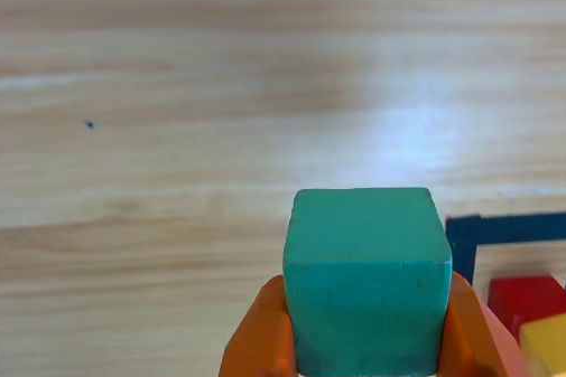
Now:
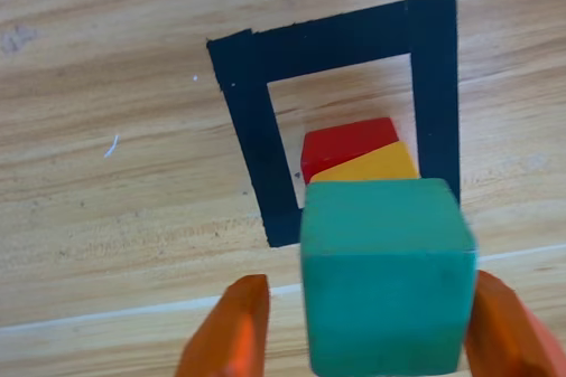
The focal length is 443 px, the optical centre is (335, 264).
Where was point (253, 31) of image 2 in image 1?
[481, 216]
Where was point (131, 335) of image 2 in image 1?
out of view
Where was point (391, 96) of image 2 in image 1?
[557, 264]
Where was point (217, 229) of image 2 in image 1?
hidden
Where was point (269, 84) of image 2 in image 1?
[478, 246]
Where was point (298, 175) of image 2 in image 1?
hidden
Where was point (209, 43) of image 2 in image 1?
[448, 219]
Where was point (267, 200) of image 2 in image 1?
hidden
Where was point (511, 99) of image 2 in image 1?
out of view
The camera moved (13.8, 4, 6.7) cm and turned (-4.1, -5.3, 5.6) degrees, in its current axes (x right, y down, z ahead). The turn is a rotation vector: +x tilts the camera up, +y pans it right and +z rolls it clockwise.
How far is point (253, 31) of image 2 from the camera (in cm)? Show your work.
In image 1: (481, 216)
Lens distortion: small
Corrected for the turn = (481, 216) rotated by (4.1, 5.3, -5.6) degrees = (523, 165)
Shift in x = 523 - 253 = 270 px
Pixels from centre = 523 - 335 = 188 px
Depth = (focal length × move right - pixels from centre × move ahead) / shift = (443 × 13.8 - 188 × 6.7) / 270 = (6113.4 - 1259.6) / 270 = 4853.8 / 270 = 18.0 cm
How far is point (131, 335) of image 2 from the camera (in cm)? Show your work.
In image 1: out of view, so can't triangulate
Depth by eye ≈ 27.4 cm
